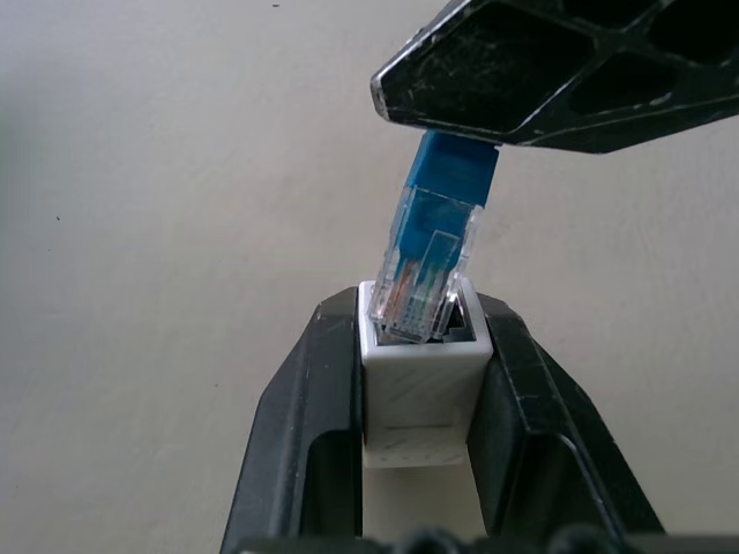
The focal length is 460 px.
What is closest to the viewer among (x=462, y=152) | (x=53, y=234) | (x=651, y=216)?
(x=462, y=152)

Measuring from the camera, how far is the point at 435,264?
2.72 inches

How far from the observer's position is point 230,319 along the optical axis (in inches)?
4.11

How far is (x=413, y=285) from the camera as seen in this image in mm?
70

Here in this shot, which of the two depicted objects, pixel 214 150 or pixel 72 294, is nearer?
pixel 72 294

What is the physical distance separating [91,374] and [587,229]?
5.17 inches

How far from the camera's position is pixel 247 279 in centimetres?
11.0

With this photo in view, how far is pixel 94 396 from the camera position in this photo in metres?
0.093

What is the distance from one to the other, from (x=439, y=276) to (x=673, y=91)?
0.126 feet

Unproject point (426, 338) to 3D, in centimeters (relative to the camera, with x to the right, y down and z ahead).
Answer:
(0.9, 0.9, 7.1)

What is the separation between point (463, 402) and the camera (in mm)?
76

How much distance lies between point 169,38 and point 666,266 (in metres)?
0.174

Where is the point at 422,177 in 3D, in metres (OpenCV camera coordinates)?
(0.008, -0.015, 0.068)

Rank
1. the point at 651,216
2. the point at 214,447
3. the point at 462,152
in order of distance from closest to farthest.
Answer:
the point at 462,152 → the point at 214,447 → the point at 651,216

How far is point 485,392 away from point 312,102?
0.367ft

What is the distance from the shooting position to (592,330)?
11.3 cm

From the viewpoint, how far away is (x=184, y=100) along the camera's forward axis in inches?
5.50

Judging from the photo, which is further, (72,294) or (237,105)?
(237,105)

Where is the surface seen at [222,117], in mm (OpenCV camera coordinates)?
(-45, -49, 138)

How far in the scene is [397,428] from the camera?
79mm

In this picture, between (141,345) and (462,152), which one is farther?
(141,345)

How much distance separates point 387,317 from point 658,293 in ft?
0.301
